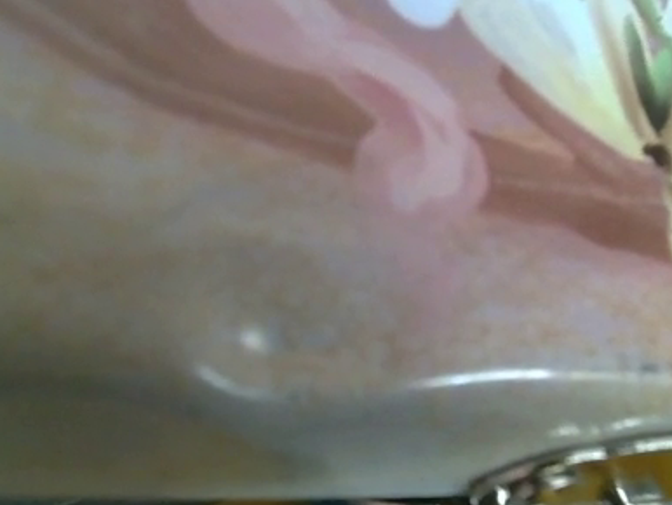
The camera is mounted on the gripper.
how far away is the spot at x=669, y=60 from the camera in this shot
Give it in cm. 4.7 centimetres.
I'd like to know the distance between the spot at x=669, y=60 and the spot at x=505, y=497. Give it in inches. 1.3 inches.
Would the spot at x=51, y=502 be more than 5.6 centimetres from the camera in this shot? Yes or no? Yes.
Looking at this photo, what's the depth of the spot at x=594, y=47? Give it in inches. 1.7 inches.
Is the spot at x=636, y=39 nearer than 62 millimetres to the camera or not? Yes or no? Yes.
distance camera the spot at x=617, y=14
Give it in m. 0.046 metres.
